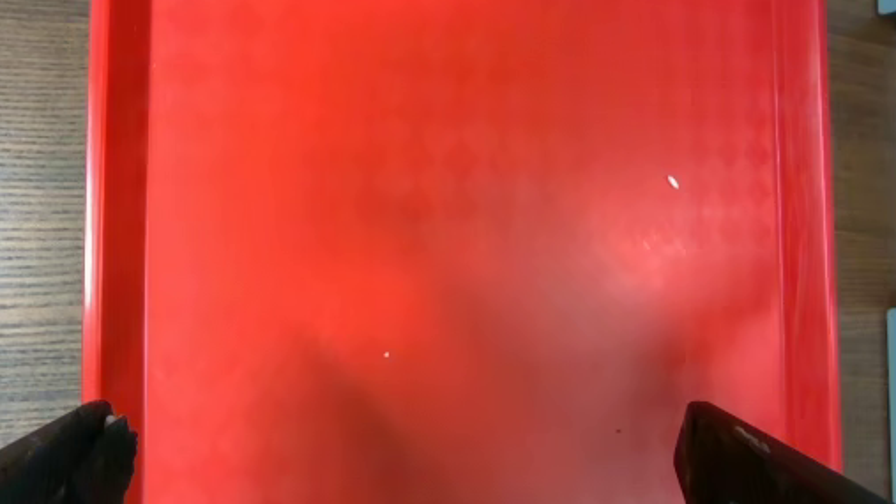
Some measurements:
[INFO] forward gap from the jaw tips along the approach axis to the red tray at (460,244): 11.9 cm.
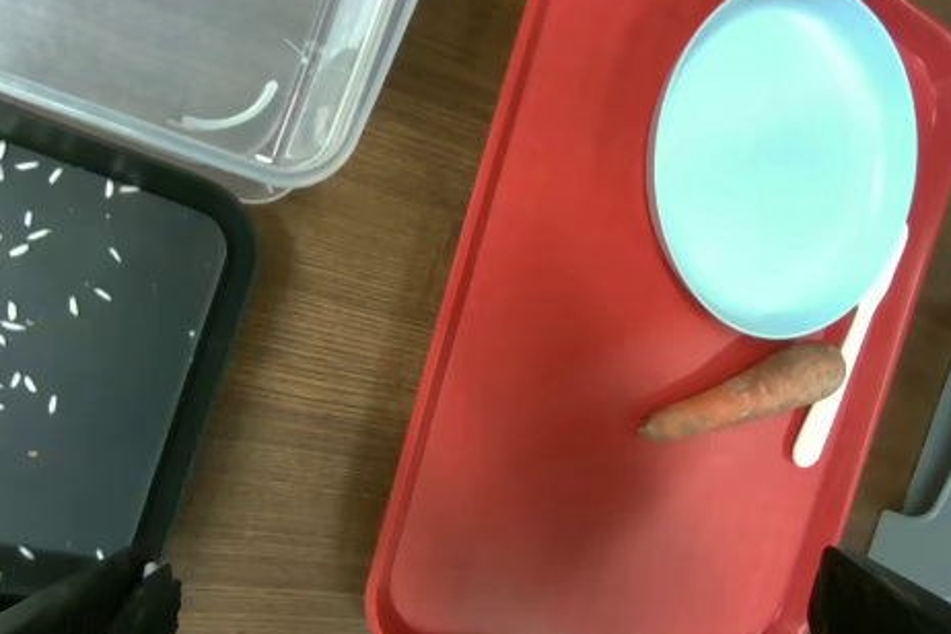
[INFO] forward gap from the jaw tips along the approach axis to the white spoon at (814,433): 26.8 cm.
